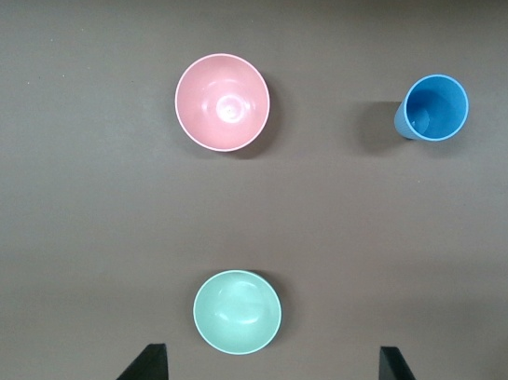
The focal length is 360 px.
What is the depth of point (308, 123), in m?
0.567
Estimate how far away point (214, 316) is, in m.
0.579
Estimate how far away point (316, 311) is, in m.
0.605
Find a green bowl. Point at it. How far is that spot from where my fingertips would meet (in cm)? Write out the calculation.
Where the fingertips would meet: pixel (276, 354), depth: about 16.4 cm
Green bowl: pixel (237, 309), depth: about 59.6 cm
Ahead = object depth - fingertip depth = 59.6 - 16.4 = 43.2 cm
Right of the fingertips: about -9.4 cm
Down from the fingertips: about 8.3 cm
Distance = sqrt(ahead^2 + right^2 + down^2) = sqrt(43.2^2 + (-9.4)^2 + 8.3^2) = 45.0 cm
